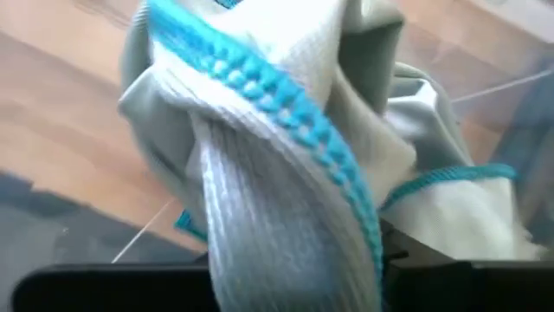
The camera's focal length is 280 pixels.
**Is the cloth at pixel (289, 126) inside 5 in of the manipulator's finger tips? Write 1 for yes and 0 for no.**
1

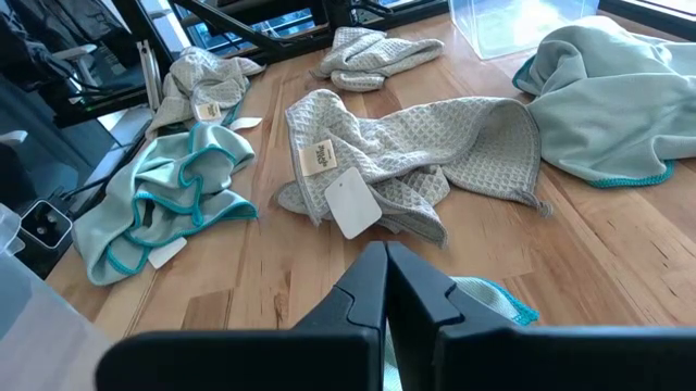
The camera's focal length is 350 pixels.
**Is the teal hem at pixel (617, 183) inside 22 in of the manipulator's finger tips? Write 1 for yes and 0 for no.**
1

